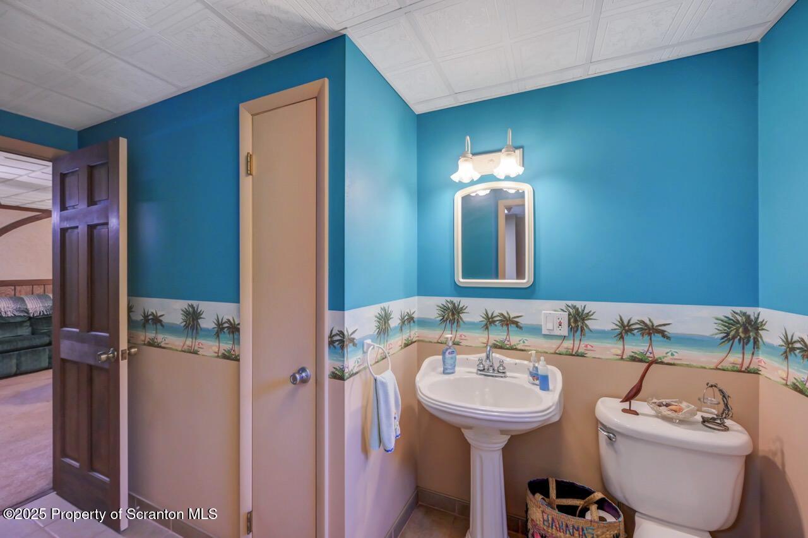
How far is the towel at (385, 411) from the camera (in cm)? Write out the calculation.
Opposite edges: (390, 369), (384, 451)
Physical size ≈ 35.0 cm
Apparent size = √((390 − 384)² + (451 − 369)²) = 82 px
Focal length ≈ 310 px
Depth = focal length × physical size / apparent size = 310 × 35.0 / 82 = 132.3 cm
